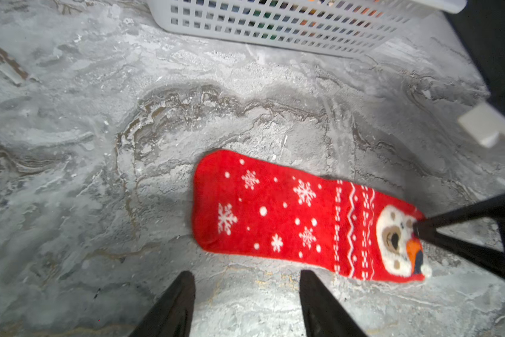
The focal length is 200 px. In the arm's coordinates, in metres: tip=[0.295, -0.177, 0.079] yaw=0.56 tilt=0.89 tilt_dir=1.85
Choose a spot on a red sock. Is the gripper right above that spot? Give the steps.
Red sock: pixel (267, 211)
Going straight down, the gripper lands at: (220, 272)
Error right in the image ≈ 0.039 m
Error up in the image ≈ 0.046 m
Image right, in the arm's axes = (cos(yaw), sin(yaw)) = (cos(0.56), sin(0.56)) = (0.847, 0.531)
Image up, in the arm's axes = (-sin(yaw), cos(yaw)) = (-0.531, 0.847)
Move = error right · image right + error up · image up = 0.039 · (0.847, 0.531) + 0.046 · (-0.531, 0.847) = (0.009, 0.060) m
Target = tip + move = (0.295, -0.177) + (0.009, 0.060) = (0.304, -0.117) m
Distance to move = √(0.009² + 0.060²) = 0.061 m
Lined up (within 0.02 m)? 0.061 ≥ 0.02, so no
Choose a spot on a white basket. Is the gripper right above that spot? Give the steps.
White basket: pixel (337, 27)
Going straight down, the gripper lands at: (220, 272)
Error right in the image ≈ 0.108 m
Error up in the image ≈ 0.230 m
Image right, in the arm's axes = (cos(yaw), sin(yaw)) = (cos(0.56), sin(0.56)) = (0.847, 0.531)
Image up, in the arm's axes = (-sin(yaw), cos(yaw)) = (-0.531, 0.847)
Move = error right · image right + error up · image up = 0.108 · (0.847, 0.531) + 0.230 · (-0.531, 0.847) = (-0.031, 0.252) m
Target = tip + move = (0.295, -0.177) + (-0.031, 0.252) = (0.264, 0.075) m
Distance to move = √((-0.031)² + 0.252²) = 0.254 m
Lined up (within 0.02 m)? 0.254 ≥ 0.02, so no
